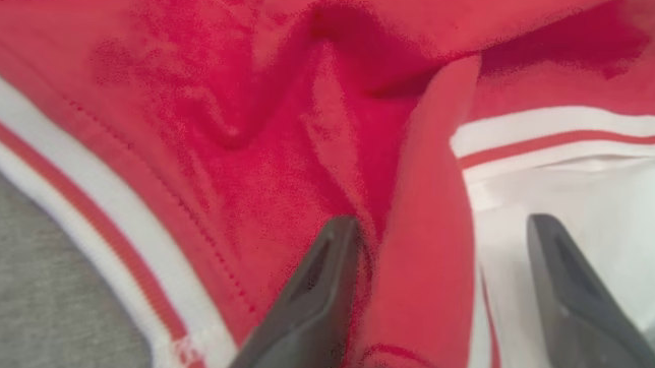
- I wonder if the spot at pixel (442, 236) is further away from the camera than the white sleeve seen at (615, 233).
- no
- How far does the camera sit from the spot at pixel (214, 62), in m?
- approx. 0.133m
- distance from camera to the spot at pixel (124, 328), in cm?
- approx. 11.3cm
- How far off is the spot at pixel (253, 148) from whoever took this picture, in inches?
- approx. 5.1in
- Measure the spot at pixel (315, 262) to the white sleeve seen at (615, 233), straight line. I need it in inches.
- approx. 3.0in
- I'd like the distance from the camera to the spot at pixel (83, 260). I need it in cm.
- approx. 11.8cm
